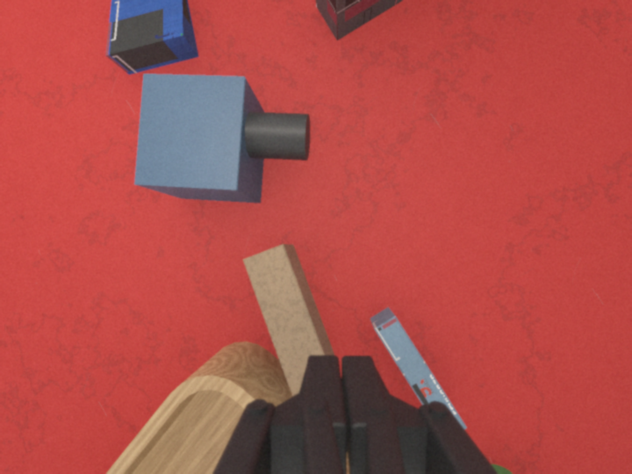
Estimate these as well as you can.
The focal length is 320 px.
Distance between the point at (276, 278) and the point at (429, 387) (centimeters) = 11.1
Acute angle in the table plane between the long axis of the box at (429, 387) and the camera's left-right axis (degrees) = 58
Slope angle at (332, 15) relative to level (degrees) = 90
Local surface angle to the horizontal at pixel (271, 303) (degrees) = 0
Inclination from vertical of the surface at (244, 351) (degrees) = 0
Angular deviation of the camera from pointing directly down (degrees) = 5
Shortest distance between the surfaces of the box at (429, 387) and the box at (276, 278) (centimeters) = 3.2
